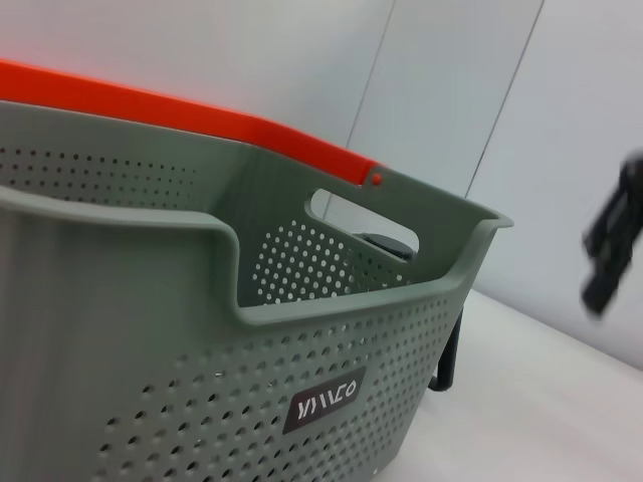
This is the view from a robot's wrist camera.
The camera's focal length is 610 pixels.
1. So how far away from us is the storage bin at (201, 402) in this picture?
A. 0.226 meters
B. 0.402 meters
A
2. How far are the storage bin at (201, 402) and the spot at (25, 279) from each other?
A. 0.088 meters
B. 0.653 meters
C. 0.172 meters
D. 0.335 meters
A
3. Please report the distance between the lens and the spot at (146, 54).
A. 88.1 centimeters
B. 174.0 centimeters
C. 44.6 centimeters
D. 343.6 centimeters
C
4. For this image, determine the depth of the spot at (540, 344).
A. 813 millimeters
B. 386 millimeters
A
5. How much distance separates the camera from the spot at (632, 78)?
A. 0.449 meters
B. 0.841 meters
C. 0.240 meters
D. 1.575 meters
B
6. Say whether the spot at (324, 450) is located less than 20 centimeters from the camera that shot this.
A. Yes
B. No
B
